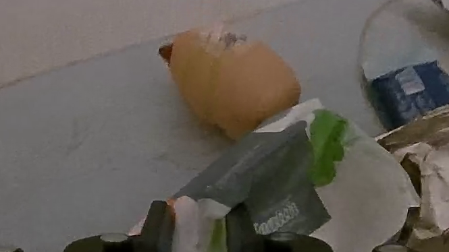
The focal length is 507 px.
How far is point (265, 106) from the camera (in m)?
0.24
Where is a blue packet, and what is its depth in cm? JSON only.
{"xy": [417, 86], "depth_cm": 27.2}
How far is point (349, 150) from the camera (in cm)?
16.3
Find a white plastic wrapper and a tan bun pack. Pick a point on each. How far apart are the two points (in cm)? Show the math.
White plastic wrapper: at (350, 190), depth ≈ 16.1 cm
Tan bun pack: at (236, 82), depth ≈ 23.9 cm
Offset across the image ≈ 5.0 cm
Depth offset = 23.9 - 16.1 = 7.8 cm
Total distance = sqrt(offset across the image^2 + depth offset^2) = sqrt(5.0^2 + 7.8^2) = 9.3 cm
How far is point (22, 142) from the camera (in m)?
0.27
